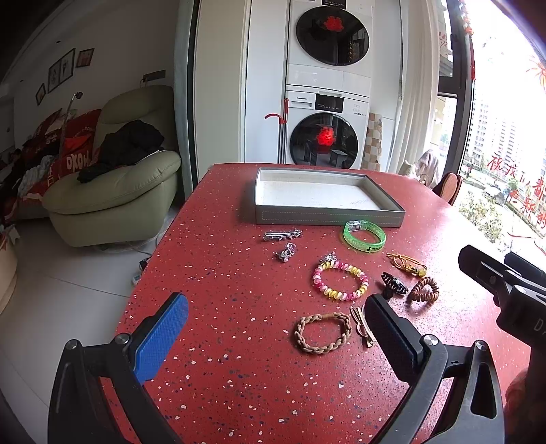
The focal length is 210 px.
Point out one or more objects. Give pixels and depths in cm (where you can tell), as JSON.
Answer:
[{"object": "green bangle", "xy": [364, 236]}, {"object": "silver hair clip", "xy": [282, 234], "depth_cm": 32.2}, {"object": "small silver charm", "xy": [285, 253], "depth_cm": 28.2}, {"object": "green armchair", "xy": [113, 191], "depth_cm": 80.0}, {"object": "empty grey tray", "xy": [328, 214], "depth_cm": 34.8}, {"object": "red speckled table", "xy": [222, 307], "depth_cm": 21.8}]

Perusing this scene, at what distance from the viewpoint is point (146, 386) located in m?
0.129

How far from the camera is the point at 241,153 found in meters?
1.141

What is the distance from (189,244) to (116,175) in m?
0.905

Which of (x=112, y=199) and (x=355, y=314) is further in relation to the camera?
(x=112, y=199)

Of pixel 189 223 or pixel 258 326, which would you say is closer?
pixel 258 326

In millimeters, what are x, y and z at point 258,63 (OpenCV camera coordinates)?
(-111, -1099, 1031)

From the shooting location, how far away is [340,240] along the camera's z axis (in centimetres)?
32.8

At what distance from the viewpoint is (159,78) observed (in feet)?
4.382

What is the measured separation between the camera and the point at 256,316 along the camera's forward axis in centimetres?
21.1

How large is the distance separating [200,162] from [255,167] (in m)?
0.666

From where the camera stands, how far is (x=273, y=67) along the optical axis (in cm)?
104.9

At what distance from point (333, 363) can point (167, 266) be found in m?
0.240

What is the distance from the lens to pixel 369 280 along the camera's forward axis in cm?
25.7

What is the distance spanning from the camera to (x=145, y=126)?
3.496 feet

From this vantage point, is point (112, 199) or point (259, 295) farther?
point (112, 199)

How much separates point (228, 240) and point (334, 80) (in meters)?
1.347

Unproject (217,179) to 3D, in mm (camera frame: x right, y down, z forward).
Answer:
(-156, -146, 538)
